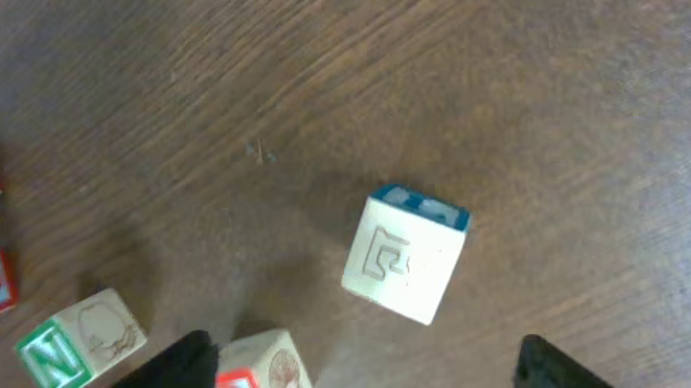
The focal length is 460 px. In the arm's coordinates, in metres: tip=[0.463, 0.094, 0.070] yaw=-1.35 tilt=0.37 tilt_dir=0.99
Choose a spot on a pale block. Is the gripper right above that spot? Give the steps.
Pale block: at (412, 230)
Where the gripper would land: (402, 281)
Offset right in the image ~ 0.003 m
Offset up in the image ~ 0.017 m
Image right, in the arm's axes = (cos(yaw), sin(yaw)) = (cos(-1.35), sin(-1.35)) = (0.219, -0.976)
Image up, in the arm's axes = (-sin(yaw), cos(yaw)) = (0.976, 0.219)
Move = offset right * image right + offset up * image up = 0.003 * (0.219, -0.976) + 0.017 * (0.976, 0.219) = (0.017, 0.001) m
Goal = tip + move = (0.463, 0.094) + (0.017, 0.001) = (0.480, 0.095) m
Distance to move = sqrt(0.017**2 + 0.001**2) = 0.017 m
Lined up (within 0.02 m)? 0.017 < 0.02, so yes
